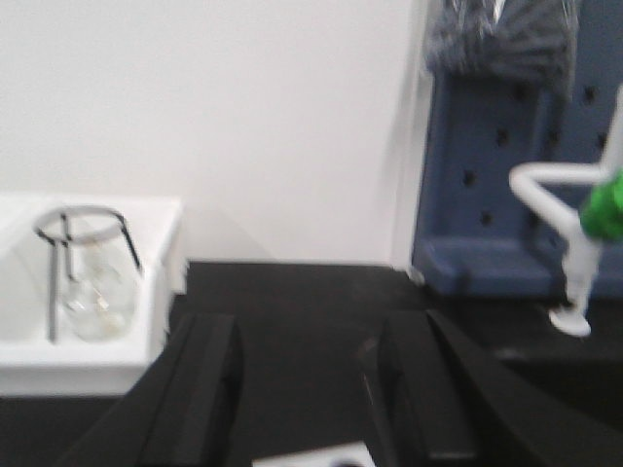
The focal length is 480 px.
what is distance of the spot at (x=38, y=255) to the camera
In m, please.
0.520
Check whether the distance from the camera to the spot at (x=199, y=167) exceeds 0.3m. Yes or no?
Yes
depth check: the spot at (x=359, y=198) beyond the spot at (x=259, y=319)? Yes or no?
Yes
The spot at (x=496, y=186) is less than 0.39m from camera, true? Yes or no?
No
